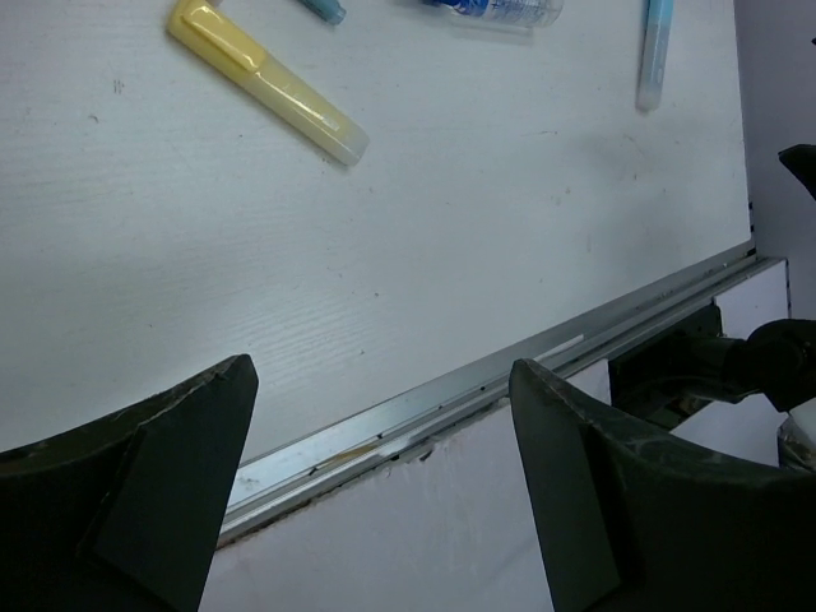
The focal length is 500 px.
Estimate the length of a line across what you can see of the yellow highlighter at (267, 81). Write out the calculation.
Physical size ≈ 2.3 cm
Endpoints: (255, 97), (281, 64)
Apparent size = √((281 - 255)² + (97 - 64)²) = 42 px
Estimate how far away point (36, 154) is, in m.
0.220
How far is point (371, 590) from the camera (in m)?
0.331
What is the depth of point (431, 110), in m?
0.337
